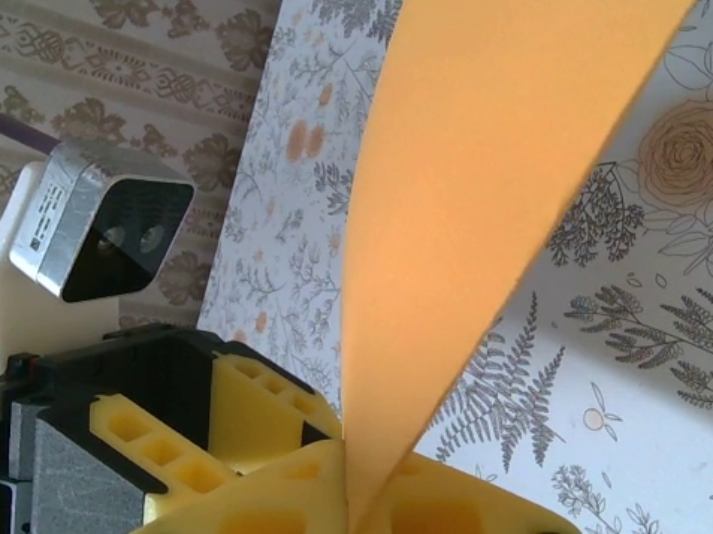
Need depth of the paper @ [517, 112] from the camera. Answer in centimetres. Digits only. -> 5.7
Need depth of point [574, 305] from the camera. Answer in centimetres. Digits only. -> 24.1
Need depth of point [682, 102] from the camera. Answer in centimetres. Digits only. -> 21.4
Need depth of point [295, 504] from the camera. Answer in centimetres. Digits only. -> 7.1
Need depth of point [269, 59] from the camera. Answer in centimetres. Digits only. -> 61.7
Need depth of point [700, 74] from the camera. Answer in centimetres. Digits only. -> 20.9
